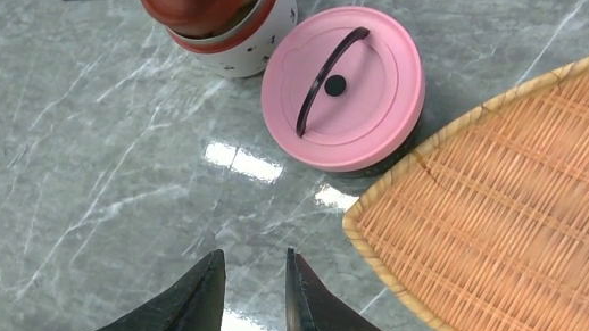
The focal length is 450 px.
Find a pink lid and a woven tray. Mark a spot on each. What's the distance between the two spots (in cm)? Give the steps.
Pink lid: at (365, 108), depth ≈ 32.1 cm
Woven tray: at (491, 230), depth ≈ 34.3 cm
Difference across the image ≈ 13.6 cm
Depth difference = 34.3 − 32.1 = 2.2 cm
Total distance = √(difference across the image² + depth difference²) = √(13.6² + 2.2²) = 13.8 cm
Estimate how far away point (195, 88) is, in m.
0.467
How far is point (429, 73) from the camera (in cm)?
38.4
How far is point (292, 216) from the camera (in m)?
0.410
